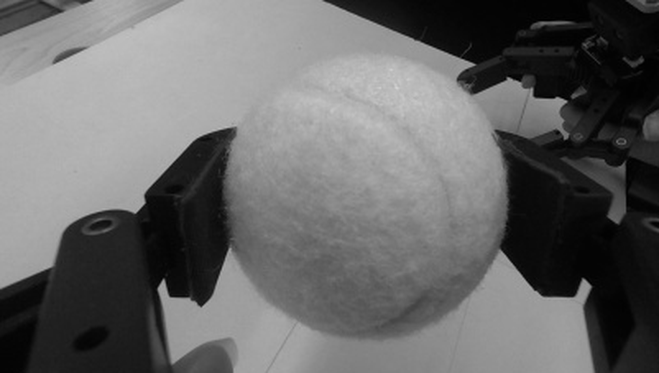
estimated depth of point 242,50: 15 inches
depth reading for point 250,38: 15 inches
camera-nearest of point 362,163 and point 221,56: Point 362,163
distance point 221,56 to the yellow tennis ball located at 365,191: 13 inches
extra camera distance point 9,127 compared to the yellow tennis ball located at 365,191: 8 inches
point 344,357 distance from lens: 8 inches
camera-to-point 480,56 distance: 21 inches
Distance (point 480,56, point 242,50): 15 inches
